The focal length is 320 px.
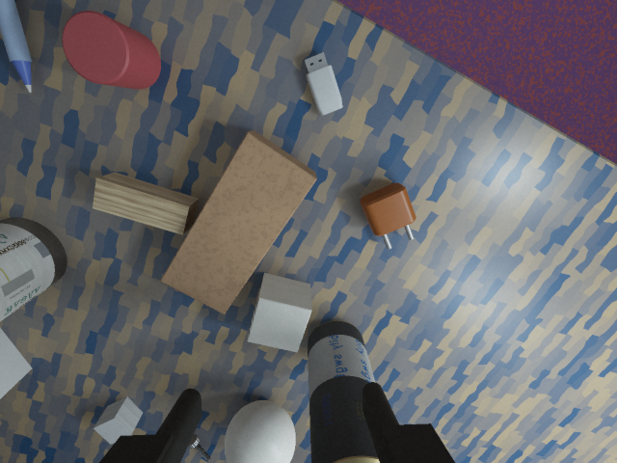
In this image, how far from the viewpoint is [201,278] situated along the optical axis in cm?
24.8

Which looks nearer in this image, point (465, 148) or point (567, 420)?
point (465, 148)

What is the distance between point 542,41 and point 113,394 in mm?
1157

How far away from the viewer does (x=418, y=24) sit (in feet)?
2.678

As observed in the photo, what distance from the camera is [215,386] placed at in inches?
12.80

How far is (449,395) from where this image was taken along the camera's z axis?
33.8 centimetres

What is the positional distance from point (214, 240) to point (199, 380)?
0.170 m

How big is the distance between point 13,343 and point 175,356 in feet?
0.487

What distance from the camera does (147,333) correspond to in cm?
30.1

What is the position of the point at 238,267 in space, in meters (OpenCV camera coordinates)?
(-0.053, 0.028, 0.246)

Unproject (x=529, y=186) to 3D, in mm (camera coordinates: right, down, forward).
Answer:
(180, -36, 262)

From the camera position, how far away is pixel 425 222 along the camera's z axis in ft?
0.887

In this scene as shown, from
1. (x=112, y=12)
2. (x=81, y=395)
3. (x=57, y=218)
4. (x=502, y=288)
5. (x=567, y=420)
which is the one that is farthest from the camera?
(x=567, y=420)

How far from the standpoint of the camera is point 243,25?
0.218m

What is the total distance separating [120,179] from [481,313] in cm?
33.0

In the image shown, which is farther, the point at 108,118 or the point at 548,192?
the point at 548,192

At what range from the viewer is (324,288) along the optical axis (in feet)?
0.951

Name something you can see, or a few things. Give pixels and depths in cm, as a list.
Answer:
- cylinder (110, 51): 18.1 cm
- plug (323, 84): 22.3 cm
- box (239, 222): 23.3 cm
- block (281, 313): 24.8 cm
- can (338, 394): 21.9 cm
- charger (388, 211): 24.2 cm
